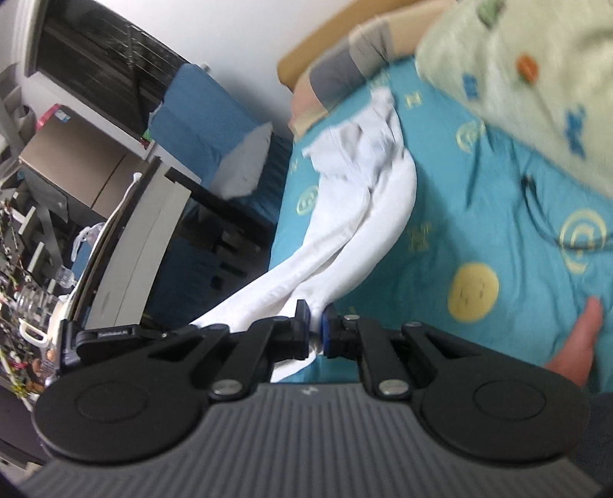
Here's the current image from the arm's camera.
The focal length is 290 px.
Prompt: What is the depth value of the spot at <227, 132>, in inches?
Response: 50.9 inches

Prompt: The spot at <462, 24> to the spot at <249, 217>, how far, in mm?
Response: 1007 millimeters

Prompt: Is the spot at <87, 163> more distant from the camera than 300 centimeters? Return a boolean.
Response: false

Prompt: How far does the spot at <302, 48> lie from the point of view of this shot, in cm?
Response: 98.8 centimeters

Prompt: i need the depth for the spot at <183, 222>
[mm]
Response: 1588 millimeters

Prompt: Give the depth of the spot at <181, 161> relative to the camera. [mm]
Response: 1686 millimeters

